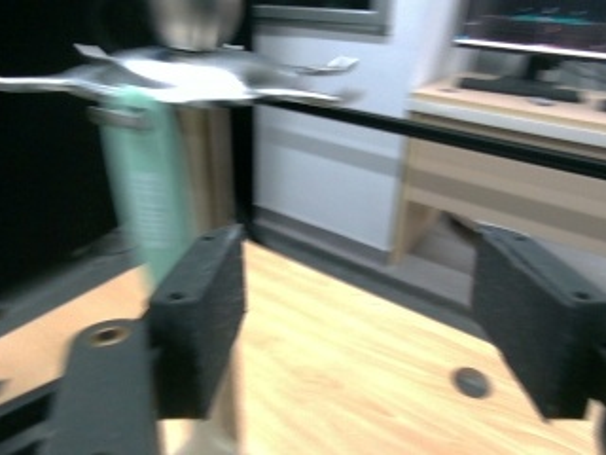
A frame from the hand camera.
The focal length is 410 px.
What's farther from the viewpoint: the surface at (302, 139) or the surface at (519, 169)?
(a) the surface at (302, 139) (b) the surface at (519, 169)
a
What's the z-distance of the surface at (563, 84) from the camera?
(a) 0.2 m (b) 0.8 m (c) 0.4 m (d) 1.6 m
d
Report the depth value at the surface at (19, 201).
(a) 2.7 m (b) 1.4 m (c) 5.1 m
b
